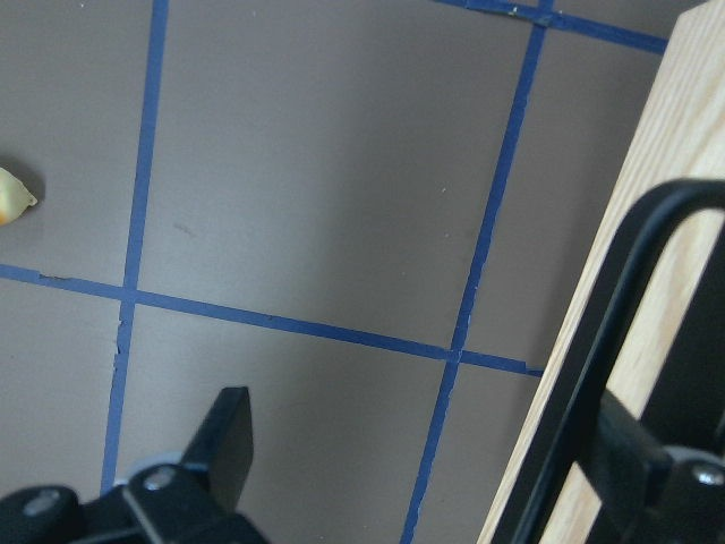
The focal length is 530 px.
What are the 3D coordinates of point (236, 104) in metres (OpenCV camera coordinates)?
(-0.090, -0.110, 0.352)

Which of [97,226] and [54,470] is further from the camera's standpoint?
[54,470]

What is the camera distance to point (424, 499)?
16.57 inches

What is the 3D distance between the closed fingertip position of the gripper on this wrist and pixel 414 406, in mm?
253

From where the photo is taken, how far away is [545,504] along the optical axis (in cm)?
12.9

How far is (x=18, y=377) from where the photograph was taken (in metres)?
0.393

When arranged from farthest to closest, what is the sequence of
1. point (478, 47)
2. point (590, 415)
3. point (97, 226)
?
point (97, 226)
point (478, 47)
point (590, 415)

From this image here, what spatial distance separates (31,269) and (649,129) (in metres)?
0.413

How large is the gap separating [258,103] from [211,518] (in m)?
0.312

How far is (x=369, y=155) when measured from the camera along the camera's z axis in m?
0.361

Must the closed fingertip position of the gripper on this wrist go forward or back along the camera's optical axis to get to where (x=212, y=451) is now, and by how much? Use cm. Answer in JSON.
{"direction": "back", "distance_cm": 4.9}

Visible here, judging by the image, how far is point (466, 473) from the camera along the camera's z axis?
0.416 m

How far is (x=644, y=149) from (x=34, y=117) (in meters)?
0.383

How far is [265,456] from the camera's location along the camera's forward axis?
410 mm

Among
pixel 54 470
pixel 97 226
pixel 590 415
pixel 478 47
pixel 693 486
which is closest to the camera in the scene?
pixel 693 486

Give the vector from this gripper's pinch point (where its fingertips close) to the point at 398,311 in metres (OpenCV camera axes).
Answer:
(0.008, -0.009, 0.226)

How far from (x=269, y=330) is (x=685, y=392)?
29.3 cm

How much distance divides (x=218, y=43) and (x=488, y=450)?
351mm

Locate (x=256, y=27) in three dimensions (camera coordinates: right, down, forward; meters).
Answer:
(-0.074, -0.157, 0.342)

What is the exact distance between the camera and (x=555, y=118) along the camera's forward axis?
0.357m

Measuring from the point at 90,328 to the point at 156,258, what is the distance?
0.074 m

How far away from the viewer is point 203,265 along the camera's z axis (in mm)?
376

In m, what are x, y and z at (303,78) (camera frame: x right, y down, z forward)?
(-0.045, -0.126, 0.350)

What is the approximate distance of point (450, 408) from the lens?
1.323 ft

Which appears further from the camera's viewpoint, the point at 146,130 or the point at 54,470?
the point at 54,470

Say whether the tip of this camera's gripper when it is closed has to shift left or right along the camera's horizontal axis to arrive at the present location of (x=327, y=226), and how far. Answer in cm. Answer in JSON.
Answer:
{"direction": "left", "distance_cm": 4.2}

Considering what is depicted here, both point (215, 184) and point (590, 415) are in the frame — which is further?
point (215, 184)
